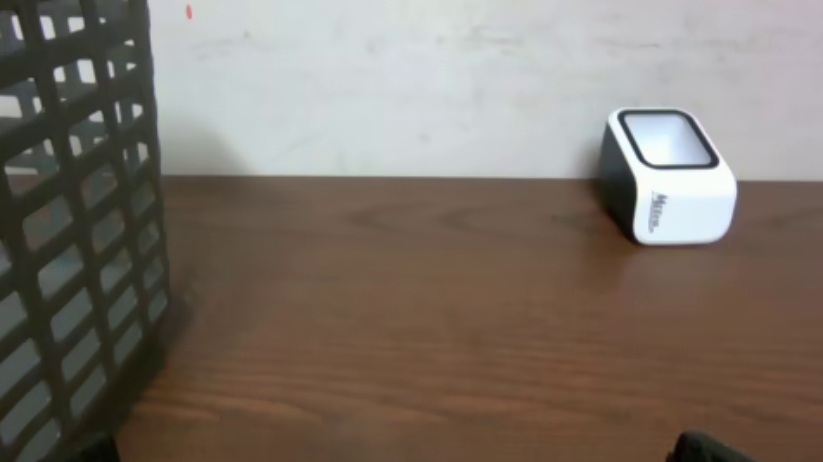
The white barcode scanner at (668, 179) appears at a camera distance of 0.47 metres.
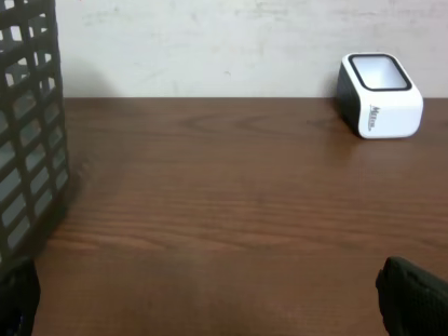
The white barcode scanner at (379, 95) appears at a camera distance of 0.47 metres.
